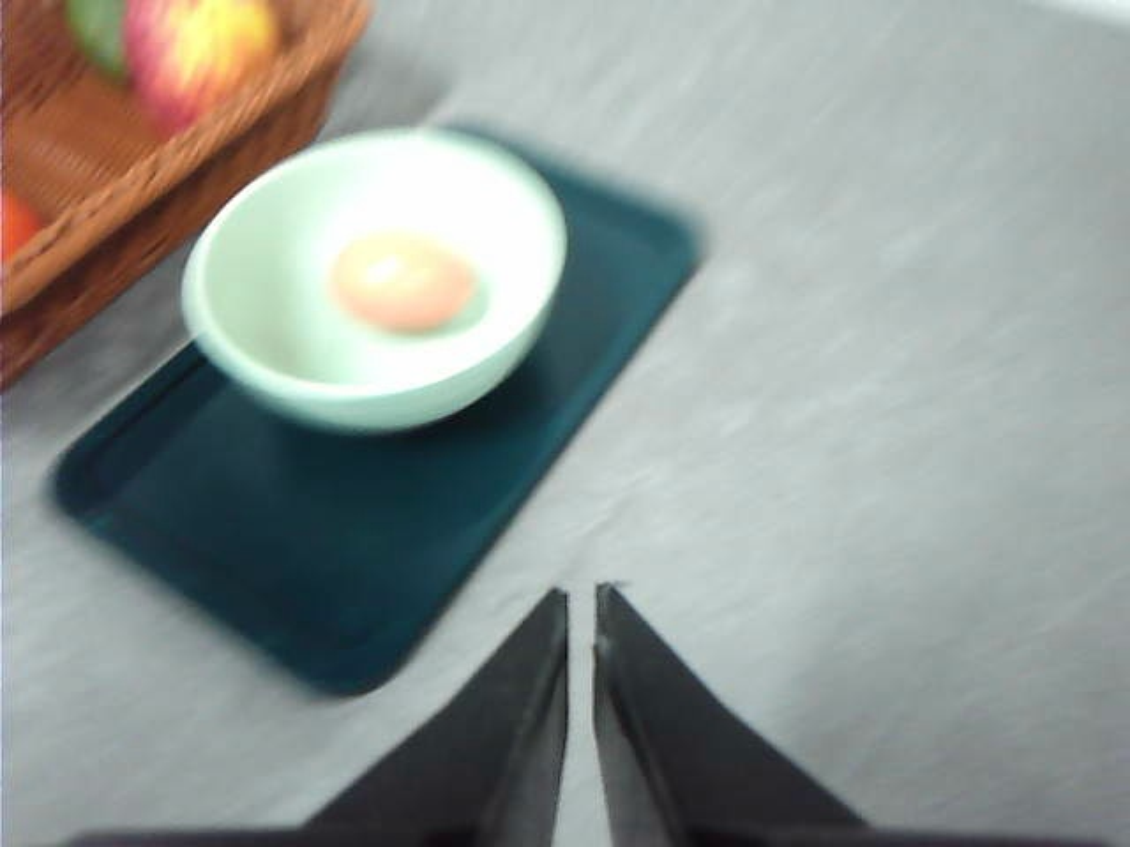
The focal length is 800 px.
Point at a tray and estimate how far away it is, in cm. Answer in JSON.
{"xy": [338, 549], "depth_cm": 29.5}
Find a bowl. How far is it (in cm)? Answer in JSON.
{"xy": [479, 362], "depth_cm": 27.5}
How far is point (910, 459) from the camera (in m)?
0.33
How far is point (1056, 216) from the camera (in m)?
0.41
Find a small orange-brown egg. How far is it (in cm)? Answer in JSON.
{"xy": [403, 284], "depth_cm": 31.7}
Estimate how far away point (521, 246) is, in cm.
32.6
